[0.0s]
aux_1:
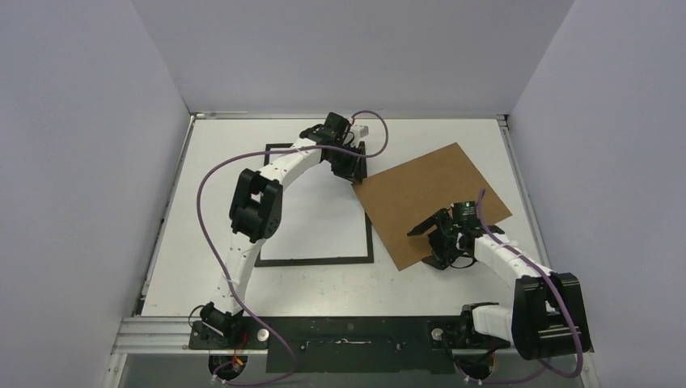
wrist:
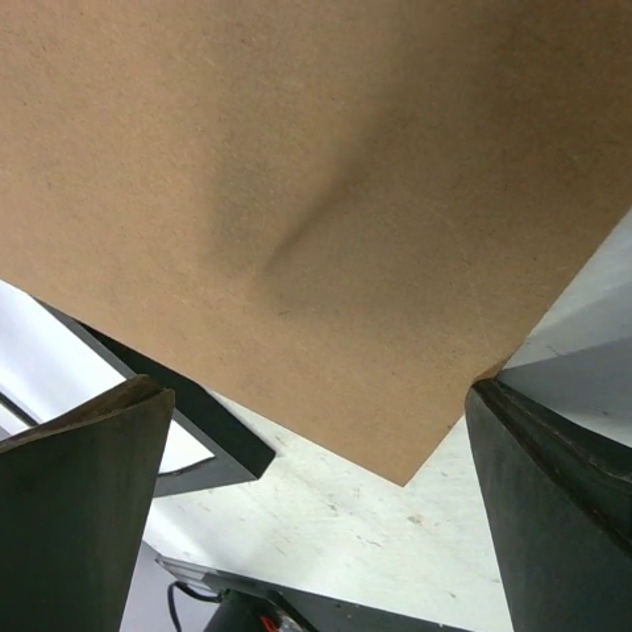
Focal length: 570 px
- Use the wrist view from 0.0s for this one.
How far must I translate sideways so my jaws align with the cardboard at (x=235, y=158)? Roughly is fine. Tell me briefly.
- Just about 2 cm left.
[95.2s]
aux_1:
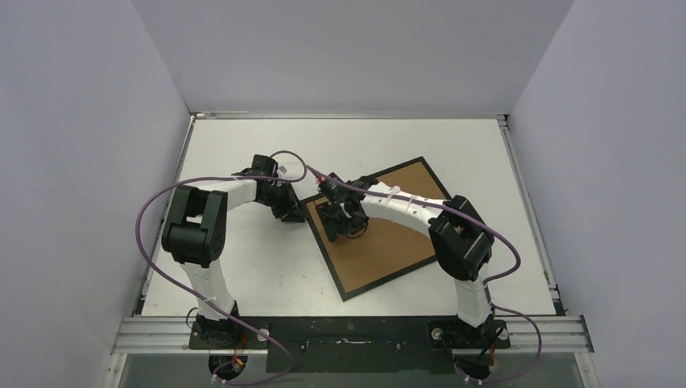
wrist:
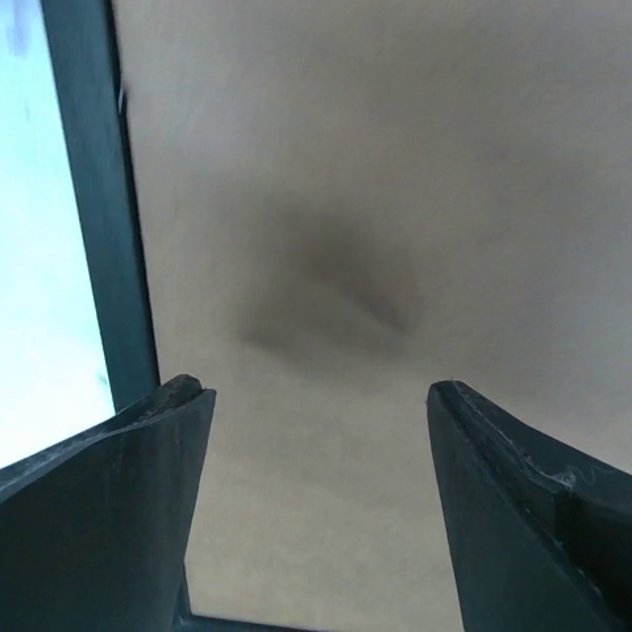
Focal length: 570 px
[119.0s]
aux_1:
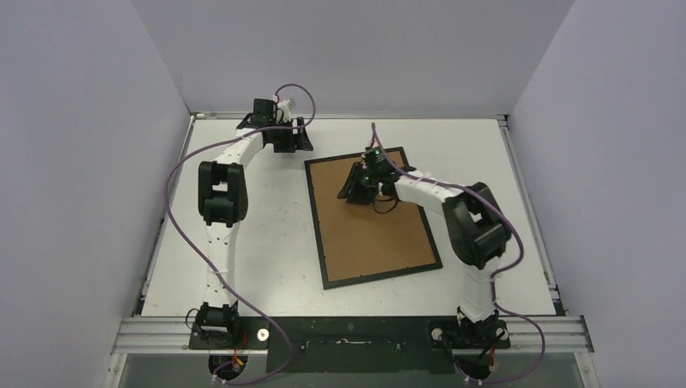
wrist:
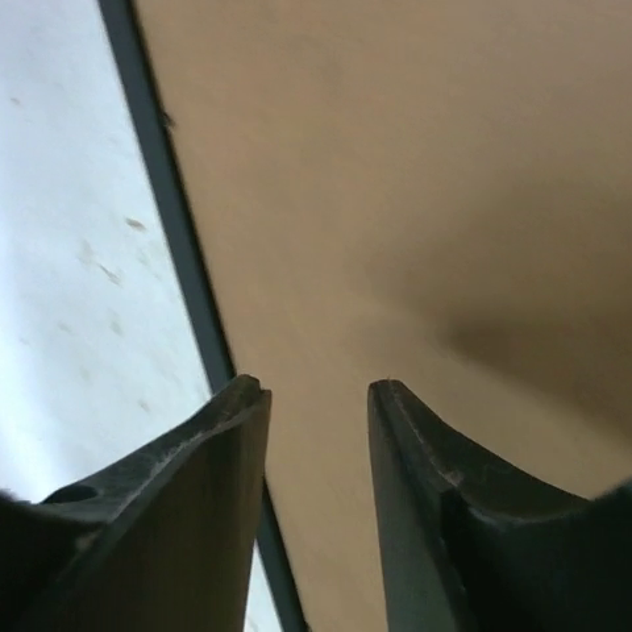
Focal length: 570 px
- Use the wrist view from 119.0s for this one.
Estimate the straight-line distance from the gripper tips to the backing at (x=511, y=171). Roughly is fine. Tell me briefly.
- It measures 7 cm.
